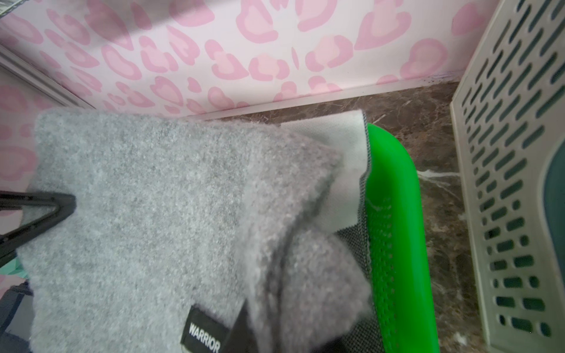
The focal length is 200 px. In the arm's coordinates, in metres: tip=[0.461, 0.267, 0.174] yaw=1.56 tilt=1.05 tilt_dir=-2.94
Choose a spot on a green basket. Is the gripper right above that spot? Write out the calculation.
Green basket: at (393, 202)
Spot straight below the gripper: (332, 300)
Gap right in the picture ~ 0.070 m
Gap up in the picture ~ 0.060 m
Picture right, in the arm's axes = (cos(yaw), sin(yaw)) = (cos(1.56), sin(1.56)) = (0.011, 1.000)
Picture up, in the arm's axes = (-sin(yaw), cos(yaw)) = (-1.000, 0.011)
Move = gap right * picture right + gap up * picture up = 0.070 * (0.011, 1.000) + 0.060 * (-1.000, 0.011) = (-0.059, 0.071) m
Target = tip + move = (0.461, 0.267) + (-0.059, 0.071) = (0.402, 0.338) m
Distance to move = sqrt((-0.059)**2 + 0.071**2) = 0.092 m
Lined up (within 0.02 m)? 0.092 >= 0.02, so no
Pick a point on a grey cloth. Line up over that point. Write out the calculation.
Grey cloth: at (189, 227)
Spot straight below the gripper: (332, 300)
Gap right in the picture ~ -0.076 m
Gap up in the picture ~ 0.040 m
Picture right, in the arm's axes = (cos(yaw), sin(yaw)) = (cos(1.56), sin(1.56)) = (0.011, 1.000)
Picture up, in the arm's axes = (-sin(yaw), cos(yaw)) = (-1.000, 0.011)
Move = gap right * picture right + gap up * picture up = -0.076 * (0.011, 1.000) + 0.040 * (-1.000, 0.011) = (-0.041, -0.076) m
Target = tip + move = (0.461, 0.267) + (-0.041, -0.076) = (0.420, 0.191) m
Distance to move = sqrt((-0.041)**2 + (-0.076)**2) = 0.086 m
Lined up already (within 0.02 m)? 0.086 >= 0.02, so no
